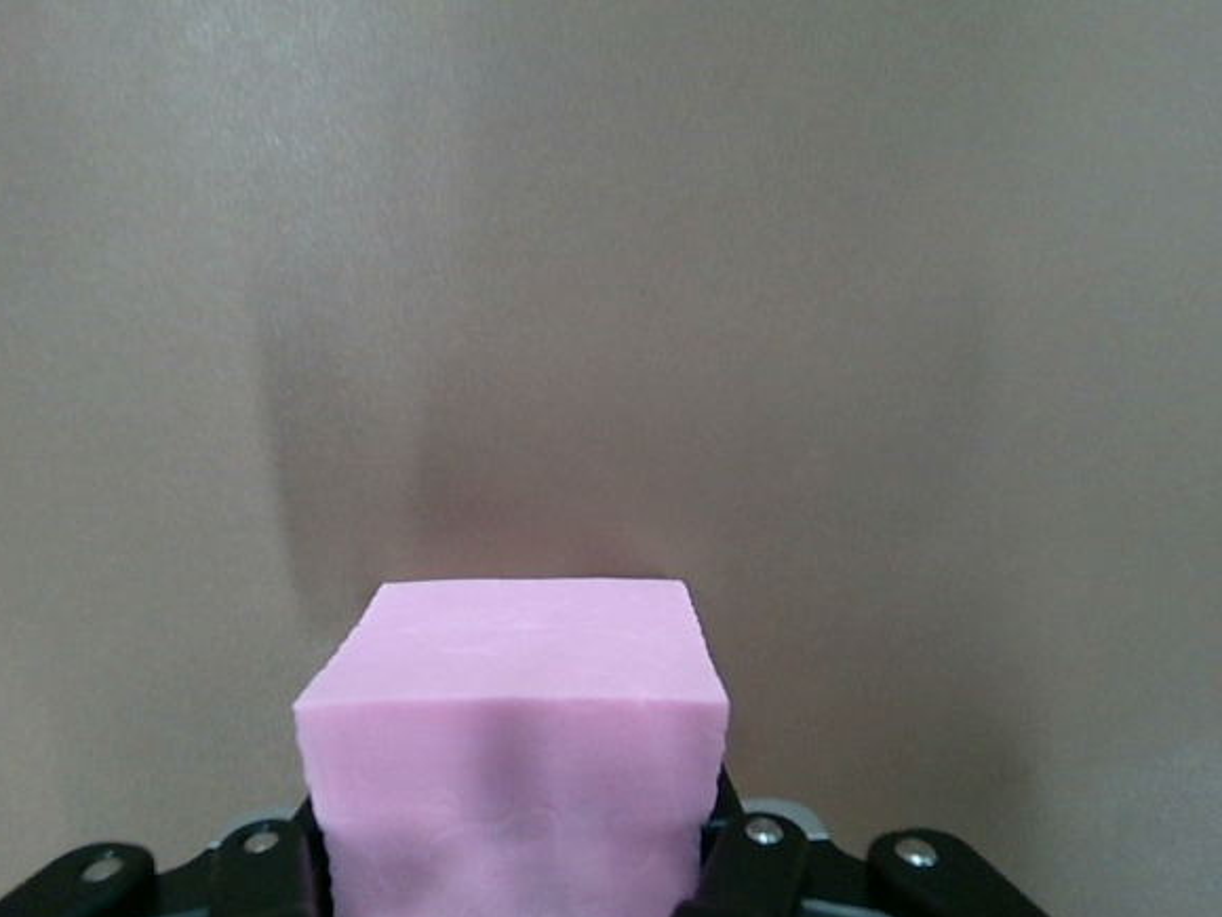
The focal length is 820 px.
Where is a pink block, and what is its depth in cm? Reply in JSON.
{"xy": [513, 738], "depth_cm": 11.7}
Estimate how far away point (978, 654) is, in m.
0.180
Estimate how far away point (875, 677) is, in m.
0.180
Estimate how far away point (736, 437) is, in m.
0.169
